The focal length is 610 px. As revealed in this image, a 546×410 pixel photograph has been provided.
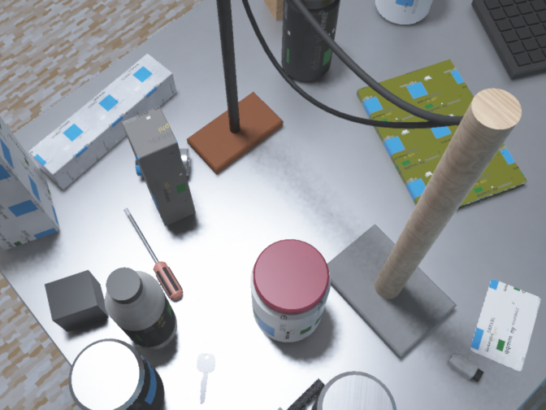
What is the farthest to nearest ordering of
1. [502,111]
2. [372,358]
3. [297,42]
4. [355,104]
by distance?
1. [355,104]
2. [297,42]
3. [372,358]
4. [502,111]

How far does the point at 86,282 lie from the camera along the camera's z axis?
621 millimetres

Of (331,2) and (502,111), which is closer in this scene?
(502,111)

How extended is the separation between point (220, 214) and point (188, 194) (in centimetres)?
6.1

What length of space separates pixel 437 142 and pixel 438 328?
223 mm

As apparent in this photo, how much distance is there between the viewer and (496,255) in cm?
69.2

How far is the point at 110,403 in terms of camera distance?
19.82 inches

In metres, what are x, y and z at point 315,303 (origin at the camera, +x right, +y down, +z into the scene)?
(0.038, 0.087, 0.545)

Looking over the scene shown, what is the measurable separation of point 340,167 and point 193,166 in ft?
0.586

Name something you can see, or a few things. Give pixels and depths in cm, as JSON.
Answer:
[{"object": "can", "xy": [114, 378], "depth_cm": 51.2}, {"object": "block", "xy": [75, 301], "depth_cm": 61.2}, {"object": "key", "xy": [205, 368], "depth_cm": 63.3}, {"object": "plug", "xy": [465, 367], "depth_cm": 62.8}]

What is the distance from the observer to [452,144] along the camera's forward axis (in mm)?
387

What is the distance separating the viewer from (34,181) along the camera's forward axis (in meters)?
0.649

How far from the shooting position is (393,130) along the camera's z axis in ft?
2.450

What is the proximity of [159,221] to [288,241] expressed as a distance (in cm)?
20.2

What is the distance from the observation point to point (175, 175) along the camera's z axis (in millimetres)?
614

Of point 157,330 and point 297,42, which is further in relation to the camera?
point 297,42

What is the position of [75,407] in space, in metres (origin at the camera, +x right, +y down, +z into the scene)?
(-0.503, 0.515, 1.516)

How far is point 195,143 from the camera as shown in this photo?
0.733 meters
